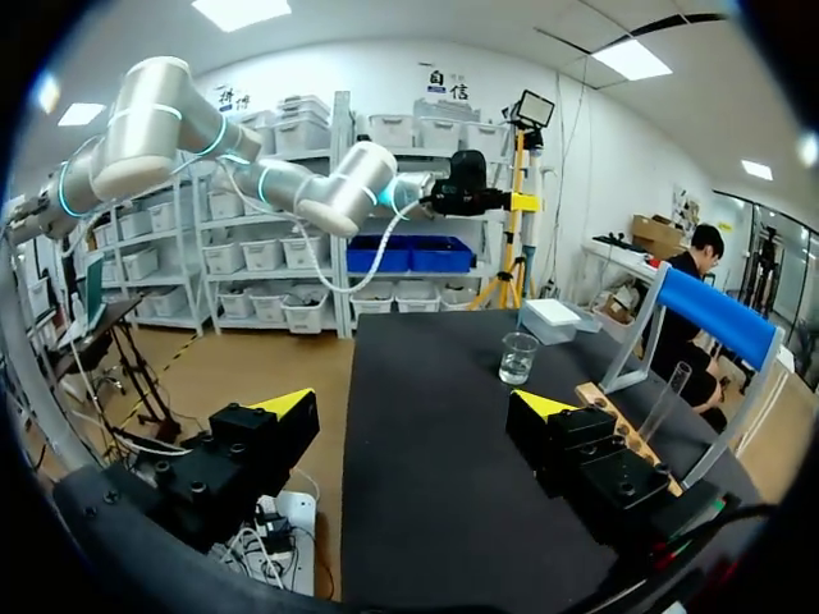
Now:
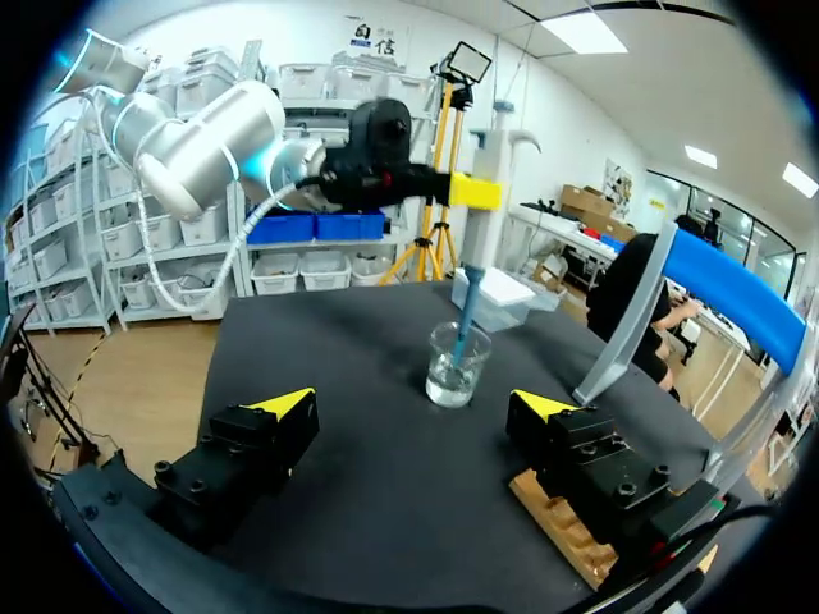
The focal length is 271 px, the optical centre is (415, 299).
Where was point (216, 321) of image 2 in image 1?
[314, 335]
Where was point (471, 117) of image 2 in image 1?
[542, 158]
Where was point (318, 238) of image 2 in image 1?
[412, 269]
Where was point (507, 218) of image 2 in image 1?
[581, 251]
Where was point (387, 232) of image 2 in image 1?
[473, 266]
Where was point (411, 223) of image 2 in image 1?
[494, 258]
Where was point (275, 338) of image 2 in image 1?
[400, 340]
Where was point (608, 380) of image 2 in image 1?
[623, 385]
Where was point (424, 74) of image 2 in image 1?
[497, 119]
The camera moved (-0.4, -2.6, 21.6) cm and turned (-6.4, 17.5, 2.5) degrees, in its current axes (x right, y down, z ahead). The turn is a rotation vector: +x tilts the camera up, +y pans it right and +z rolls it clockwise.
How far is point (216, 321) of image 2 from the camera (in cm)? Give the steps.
Match in image 1: (314, 335)
Lens distortion: too large to triangulate
Depth by eye ≈ 147.3 cm
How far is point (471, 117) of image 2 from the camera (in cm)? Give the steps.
Match in image 1: (542, 158)
Lens distortion: too large to triangulate
Depth by eye ≈ 199.7 cm
